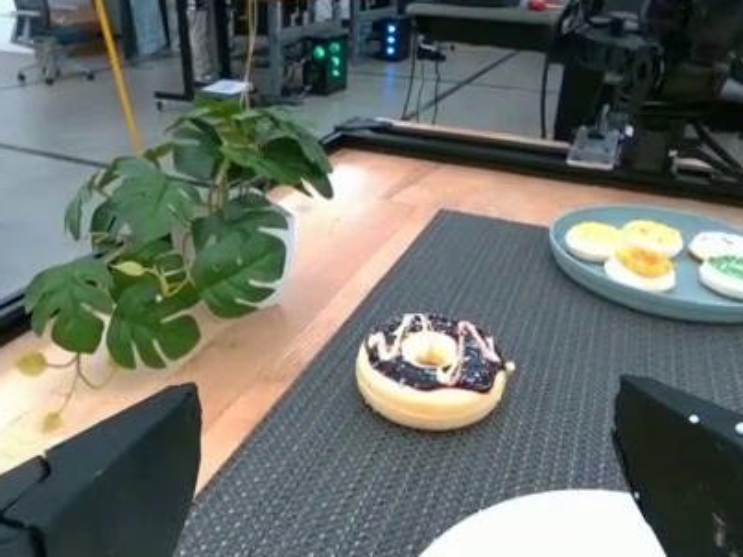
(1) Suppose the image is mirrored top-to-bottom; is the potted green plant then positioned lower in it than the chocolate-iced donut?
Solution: Yes
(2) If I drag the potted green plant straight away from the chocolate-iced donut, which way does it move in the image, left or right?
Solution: Left
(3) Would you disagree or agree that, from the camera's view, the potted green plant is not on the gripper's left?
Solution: Disagree
